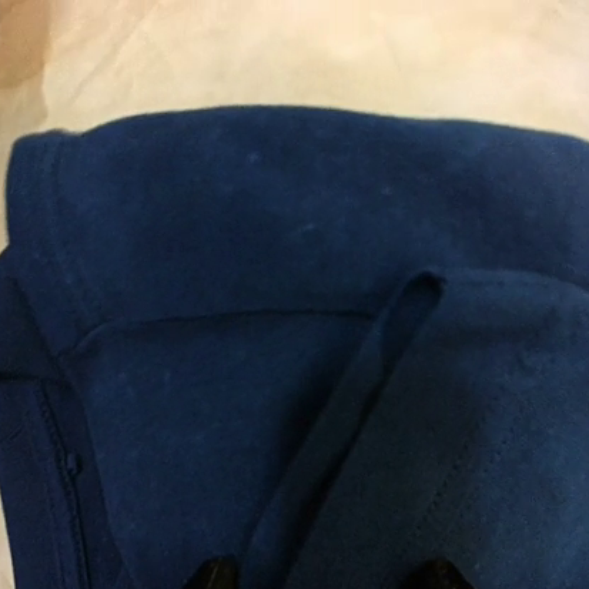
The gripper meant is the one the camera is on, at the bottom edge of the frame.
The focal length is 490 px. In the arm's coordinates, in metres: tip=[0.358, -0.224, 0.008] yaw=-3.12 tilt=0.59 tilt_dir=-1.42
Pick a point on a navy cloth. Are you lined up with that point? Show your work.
Navy cloth: pixel (337, 350)
Going straight down, the gripper lands at: (327, 585)
Error right in the picture ≈ 0.001 m
Error up in the picture ≈ 0.051 m
Picture right, in the arm's axes = (cos(yaw), sin(yaw)) = (cos(-3.12), sin(-3.12)) = (-1.000, -0.022)
Picture up, in the arm's axes = (-sin(yaw), cos(yaw)) = (0.022, -1.000)
Move = error right · picture right + error up · picture up = 0.001 · (-1.000, -0.022) + 0.051 · (0.022, -1.000) = (0.000, -0.051) m
Target = tip + move = (0.358, -0.224) + (0.000, -0.051) = (0.358, -0.275) m
Length of the move = √(0.000² + (-0.051)²) = 0.051 m
Lined up (within 0.02 m)? 0.051 ≥ 0.02, so no
